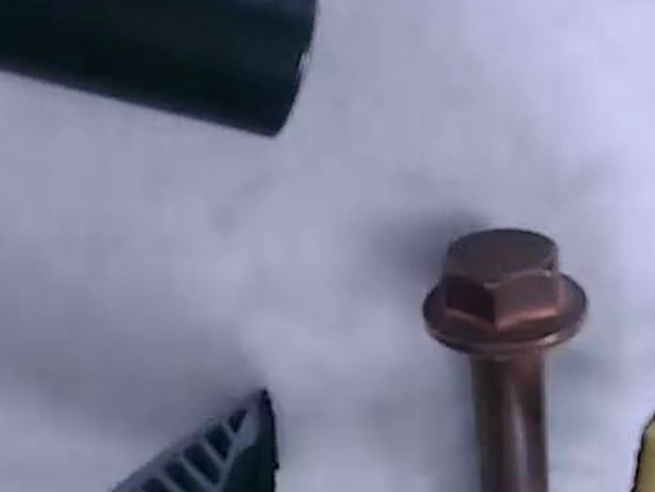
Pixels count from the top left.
Measure how far the point at x=511, y=228 and the copper bolt seen at x=507, y=416 are from each other. Report lengths in meters. Number only.
0.031
Say how far the point at x=114, y=162 is from the point at x=515, y=352. Report lengths in meters. Number only.
0.065
Estimate the distance from the camera to the point at x=515, y=352. Report lengths in meters. Number only.
0.125
More than 0.18 m between the camera and the copper bolt seen at x=507, y=416?
no
What's the range from the camera to the point at x=114, y=162, in meters? Number only.
0.126
Along the viewing direction, how far away is the point at x=219, y=435, in meters? Number only.
0.120
What's the 3D distance the point at x=261, y=0 to the point at x=300, y=238, in meters? Number only.
0.039
Which is further off, the point at x=300, y=238 or the point at x=261, y=0?
point at x=300, y=238
